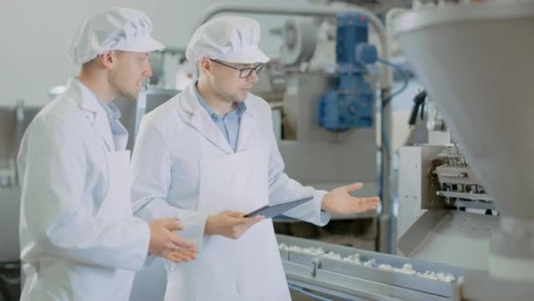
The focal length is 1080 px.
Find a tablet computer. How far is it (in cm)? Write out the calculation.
Position in the image: (277, 208)
Edges: (245, 216), (313, 198)
Size in the image = sqrt((313 - 245)**2 + (216 - 198)**2) = 70 px
Actual size ~ 21.5 cm
Distance from the camera = focal length * actual size / size in the image = 1080 * 21.5 / 70 = 331.7 cm
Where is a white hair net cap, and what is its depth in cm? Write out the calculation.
Position in the image: (112, 34)
Edges: (68, 44), (151, 26)
Size in the image = sqrt((151 - 68)**2 + (44 - 26)**2) = 85 px
Actual size ~ 25.2 cm
Distance from the camera = focal length * actual size / size in the image = 1080 * 25.2 / 85 = 320.2 cm
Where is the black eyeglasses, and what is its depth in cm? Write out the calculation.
Position in the image: (243, 69)
Edges: (210, 60), (260, 70)
Size in the image = sqrt((260 - 210)**2 + (70 - 60)**2) = 51 px
Actual size ~ 17.0 cm
Distance from the camera = focal length * actual size / size in the image = 1080 * 17.0 / 51 = 360.0 cm
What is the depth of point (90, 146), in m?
3.088
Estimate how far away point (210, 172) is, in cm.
349.8
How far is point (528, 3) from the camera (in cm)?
231.3
